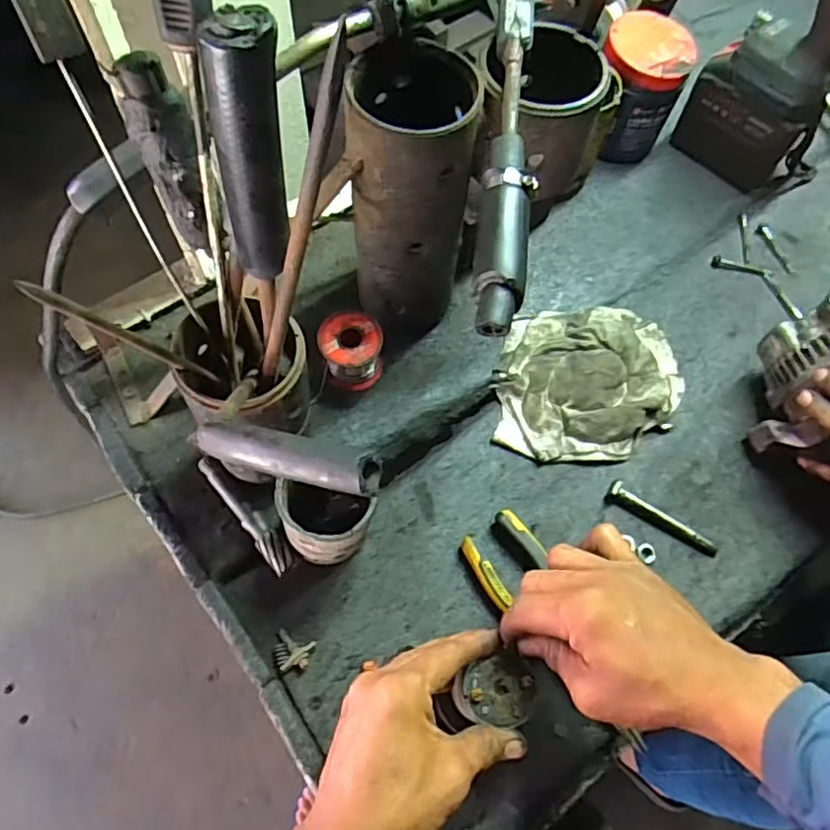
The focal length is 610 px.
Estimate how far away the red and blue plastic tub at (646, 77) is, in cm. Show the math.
Edge pixels: (642, 9), (636, 163)
Actual span ≈ 16.2 cm
Apparent span = √((642 − 636)² + (163 − 9)²) = 154 px
Distance from the camera = focal length × actual span / apparent span = 610 × 16.2 / 154 = 64.2 cm
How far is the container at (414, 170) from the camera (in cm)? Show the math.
Edge pixels: (431, 40), (384, 331)
Actual span ≈ 23.6 cm
Apparent span = √((431 − 384)² + (331 − 40)²) = 295 px
Distance from the camera = focal length × actual span / apparent span = 610 × 23.6 / 295 = 48.8 cm
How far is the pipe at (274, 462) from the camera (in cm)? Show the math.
Edge pixels: (193, 434), (381, 478)
Actual span ≈ 7.7 cm
Apparent span = √((381 − 193)² + (478 − 434)²) = 193 px
Distance from the camera = focal length × actual span / apparent span = 610 × 7.7 / 193 = 24.3 cm
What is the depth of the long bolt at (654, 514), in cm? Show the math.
Edge pixels: (607, 490), (717, 549)
Actual span ≈ 10.8 cm
Apparent span = √((717 − 607)² + (549 − 490)²) = 125 px
Distance from the camera = focal length × actual span / apparent span = 610 × 10.8 / 125 = 52.7 cm
